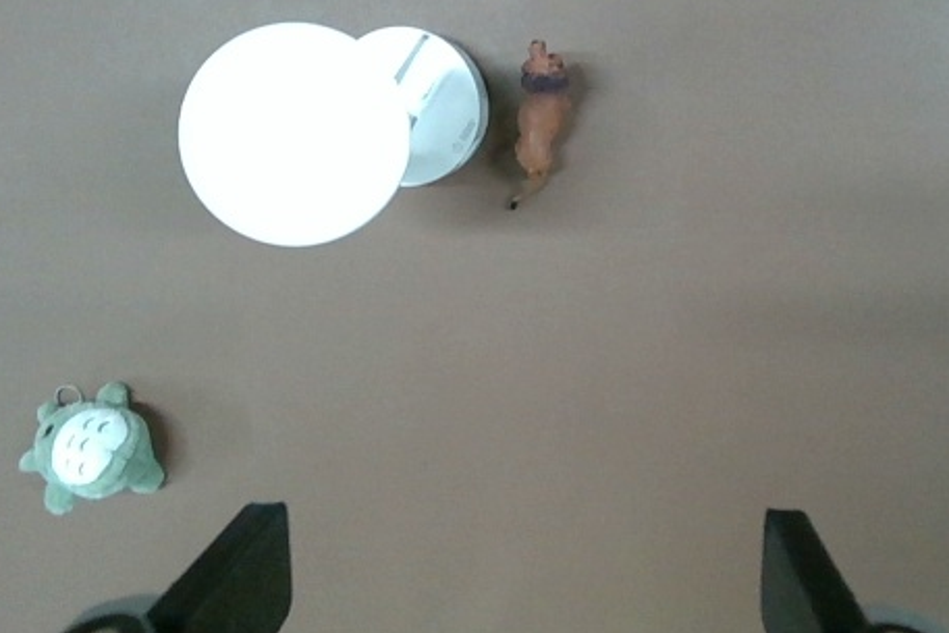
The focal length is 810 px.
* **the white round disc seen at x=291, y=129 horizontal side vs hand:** left
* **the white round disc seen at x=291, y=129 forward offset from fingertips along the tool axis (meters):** 0.261
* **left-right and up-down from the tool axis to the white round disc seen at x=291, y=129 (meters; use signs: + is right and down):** -0.138, -0.103
